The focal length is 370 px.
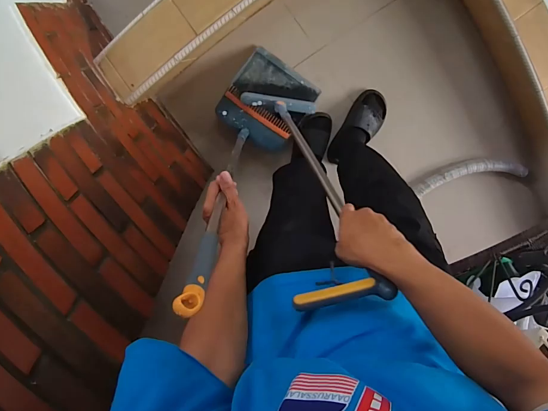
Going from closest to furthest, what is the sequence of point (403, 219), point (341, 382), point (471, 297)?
1. point (341, 382)
2. point (471, 297)
3. point (403, 219)

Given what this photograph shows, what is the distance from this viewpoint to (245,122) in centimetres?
106.1

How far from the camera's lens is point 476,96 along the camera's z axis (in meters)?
1.067

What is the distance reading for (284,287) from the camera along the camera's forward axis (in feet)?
1.711

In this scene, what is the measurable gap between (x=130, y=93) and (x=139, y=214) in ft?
1.252

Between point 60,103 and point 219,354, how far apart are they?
65.1cm

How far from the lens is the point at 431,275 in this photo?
381 mm

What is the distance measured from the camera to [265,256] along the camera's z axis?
585 millimetres

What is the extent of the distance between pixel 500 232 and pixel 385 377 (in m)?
1.259

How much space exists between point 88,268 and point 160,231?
0.247 m

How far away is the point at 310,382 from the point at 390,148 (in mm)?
970

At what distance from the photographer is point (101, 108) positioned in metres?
0.859

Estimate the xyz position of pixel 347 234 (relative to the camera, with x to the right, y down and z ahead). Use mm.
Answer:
(91, 37, 458)

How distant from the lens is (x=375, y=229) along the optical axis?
0.439 m

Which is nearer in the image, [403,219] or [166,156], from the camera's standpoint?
[403,219]

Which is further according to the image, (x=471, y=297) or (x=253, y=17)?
(x=253, y=17)

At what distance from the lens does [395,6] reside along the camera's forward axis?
95.2cm

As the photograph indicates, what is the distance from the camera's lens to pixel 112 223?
0.693 meters

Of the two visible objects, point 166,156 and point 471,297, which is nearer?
point 471,297

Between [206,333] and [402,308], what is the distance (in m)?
0.250

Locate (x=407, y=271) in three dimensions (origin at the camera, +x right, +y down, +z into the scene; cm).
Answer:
(14.8, 7.8, 39.6)

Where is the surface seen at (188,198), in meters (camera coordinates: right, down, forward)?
(-0.236, -0.016, 1.004)

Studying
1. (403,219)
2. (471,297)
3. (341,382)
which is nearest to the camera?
(341,382)
